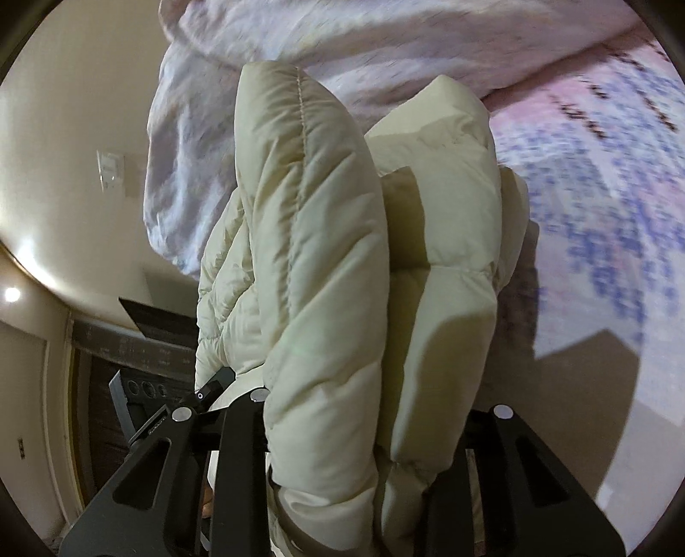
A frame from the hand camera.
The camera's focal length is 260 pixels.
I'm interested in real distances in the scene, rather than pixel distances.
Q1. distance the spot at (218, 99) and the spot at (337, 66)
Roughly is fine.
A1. 0.17 metres

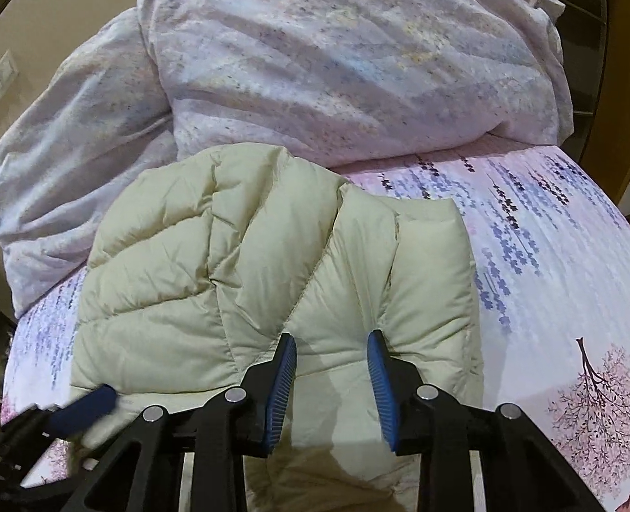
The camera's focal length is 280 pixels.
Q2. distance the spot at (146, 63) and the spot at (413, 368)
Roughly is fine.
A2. 0.45 metres

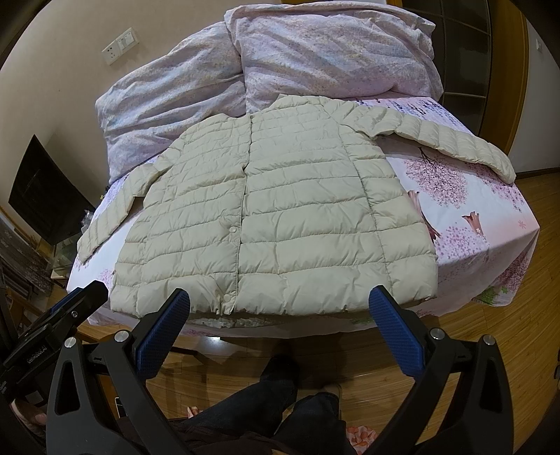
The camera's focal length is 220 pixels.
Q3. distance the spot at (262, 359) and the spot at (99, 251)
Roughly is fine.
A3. 0.81 metres

